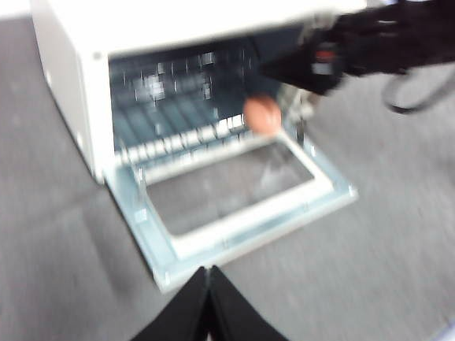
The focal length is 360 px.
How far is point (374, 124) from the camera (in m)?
0.65
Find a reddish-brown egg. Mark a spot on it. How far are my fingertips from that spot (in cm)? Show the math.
Where the fingertips would meet: pixel (211, 275), depth ~ 12.3 cm
Reddish-brown egg: pixel (268, 110), depth ~ 50.0 cm
Ahead = object depth - fingertip depth = 50.0 - 12.3 = 37.7 cm
Right of the fingertips ~ 8.2 cm
Down from the fingertips ~ -14.0 cm
Total distance = sqrt(ahead**2 + right**2 + down**2) = sqrt(37.7**2 + 8.2**2 + (-14.0)**2) = 41.0 cm
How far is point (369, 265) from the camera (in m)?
0.46
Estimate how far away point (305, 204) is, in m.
0.50
